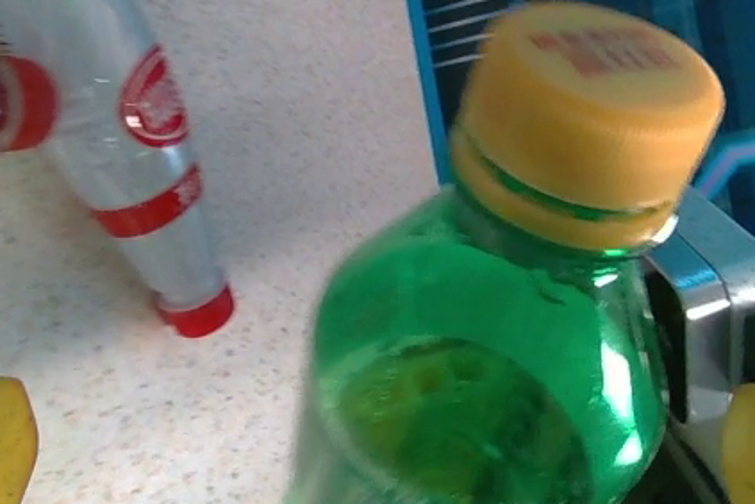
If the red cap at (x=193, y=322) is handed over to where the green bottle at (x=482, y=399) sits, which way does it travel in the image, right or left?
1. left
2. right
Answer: 2
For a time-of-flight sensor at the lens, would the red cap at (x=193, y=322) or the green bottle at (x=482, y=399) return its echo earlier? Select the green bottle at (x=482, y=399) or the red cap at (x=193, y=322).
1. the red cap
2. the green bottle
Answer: 2
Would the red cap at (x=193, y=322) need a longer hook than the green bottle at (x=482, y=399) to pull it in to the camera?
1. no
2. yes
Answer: 2
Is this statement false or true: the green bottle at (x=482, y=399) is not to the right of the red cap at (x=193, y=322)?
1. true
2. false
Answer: 2
